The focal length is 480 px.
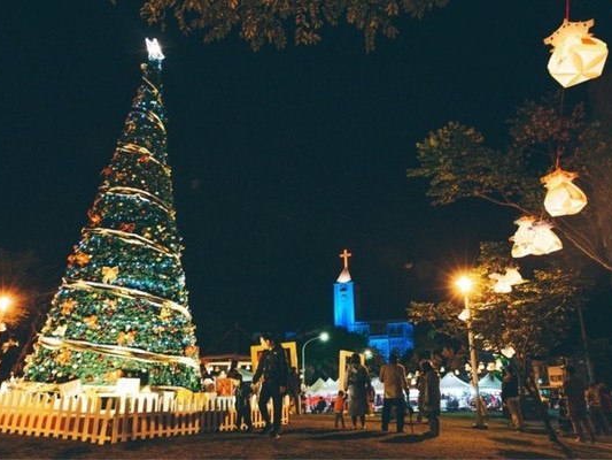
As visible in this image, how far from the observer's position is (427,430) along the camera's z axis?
11.7m

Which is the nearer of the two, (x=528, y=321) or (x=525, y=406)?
(x=528, y=321)

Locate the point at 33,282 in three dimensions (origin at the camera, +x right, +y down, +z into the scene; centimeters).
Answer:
(-1499, 288, 2641)

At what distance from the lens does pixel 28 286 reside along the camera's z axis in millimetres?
25973

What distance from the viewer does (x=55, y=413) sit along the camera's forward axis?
29.7ft

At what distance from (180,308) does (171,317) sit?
1.24 feet

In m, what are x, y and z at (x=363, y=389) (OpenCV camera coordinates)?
(1.32, 3.64, 10.91)

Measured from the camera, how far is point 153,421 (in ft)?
30.3

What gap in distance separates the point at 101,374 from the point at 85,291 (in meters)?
2.04

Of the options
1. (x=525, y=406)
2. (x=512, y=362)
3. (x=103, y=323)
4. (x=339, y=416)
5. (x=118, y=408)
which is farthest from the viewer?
(x=525, y=406)

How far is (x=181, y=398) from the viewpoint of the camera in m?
11.9

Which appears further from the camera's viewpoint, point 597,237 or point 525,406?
point 525,406

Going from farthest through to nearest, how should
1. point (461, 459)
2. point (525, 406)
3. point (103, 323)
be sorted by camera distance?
point (525, 406) → point (103, 323) → point (461, 459)

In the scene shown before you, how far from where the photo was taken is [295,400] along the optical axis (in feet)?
65.6

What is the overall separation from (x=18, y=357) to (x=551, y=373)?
107ft

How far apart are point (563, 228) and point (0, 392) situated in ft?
37.7

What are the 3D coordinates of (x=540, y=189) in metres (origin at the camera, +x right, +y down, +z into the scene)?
(4.15, -0.72, 8.42)

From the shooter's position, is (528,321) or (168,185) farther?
(168,185)

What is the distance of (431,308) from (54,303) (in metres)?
10.3

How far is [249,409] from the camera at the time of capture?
11.0 m

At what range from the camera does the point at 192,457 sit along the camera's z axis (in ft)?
22.4

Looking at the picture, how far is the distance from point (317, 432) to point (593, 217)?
701cm

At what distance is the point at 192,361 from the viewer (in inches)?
495
